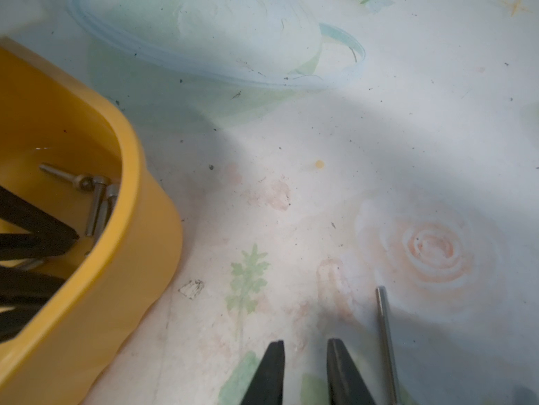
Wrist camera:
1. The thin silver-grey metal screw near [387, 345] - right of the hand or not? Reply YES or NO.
YES
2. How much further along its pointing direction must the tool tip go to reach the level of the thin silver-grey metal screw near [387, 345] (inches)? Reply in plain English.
The forward distance from the fingertips along the gripper's pointing direction to the thin silver-grey metal screw near [387, 345] is 0.7 inches.
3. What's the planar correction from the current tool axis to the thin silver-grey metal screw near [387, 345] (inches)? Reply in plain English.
The alignment correction needed for the thin silver-grey metal screw near [387, 345] in the gripper's frame is 1.8 inches to the right and 0.9 inches down.
